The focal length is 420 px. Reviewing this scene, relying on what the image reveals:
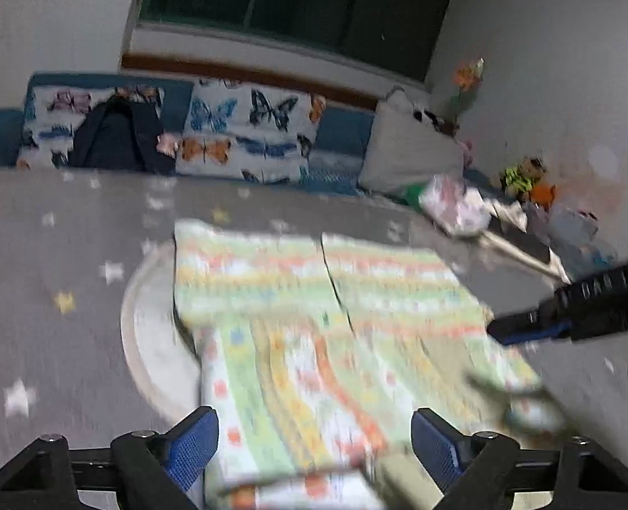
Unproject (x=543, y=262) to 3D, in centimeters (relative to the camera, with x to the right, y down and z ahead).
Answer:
(41.9, 0.2, 69.0)

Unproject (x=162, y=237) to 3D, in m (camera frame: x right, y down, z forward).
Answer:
(-0.160, -0.021, 0.425)

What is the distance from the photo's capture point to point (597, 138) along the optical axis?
1.668 meters

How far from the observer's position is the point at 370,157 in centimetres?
205.5

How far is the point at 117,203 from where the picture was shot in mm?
479

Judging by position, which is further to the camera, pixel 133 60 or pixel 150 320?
pixel 133 60

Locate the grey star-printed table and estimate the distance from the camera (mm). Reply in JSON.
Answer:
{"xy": [3, 283], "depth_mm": 287}

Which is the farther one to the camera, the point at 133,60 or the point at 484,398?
the point at 133,60

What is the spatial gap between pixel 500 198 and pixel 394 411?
1.979 m

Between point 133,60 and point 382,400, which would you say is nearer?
point 382,400

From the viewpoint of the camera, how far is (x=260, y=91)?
5.878 ft

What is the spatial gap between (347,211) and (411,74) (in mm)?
2699

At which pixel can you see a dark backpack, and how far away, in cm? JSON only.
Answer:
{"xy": [116, 136], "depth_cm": 130.2}

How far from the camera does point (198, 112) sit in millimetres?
1730

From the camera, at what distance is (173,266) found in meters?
0.385

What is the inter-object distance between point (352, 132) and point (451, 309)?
177.1 cm

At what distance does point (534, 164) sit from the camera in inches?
78.29

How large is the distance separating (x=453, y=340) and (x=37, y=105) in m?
1.832

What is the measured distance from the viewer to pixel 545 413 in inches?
11.78
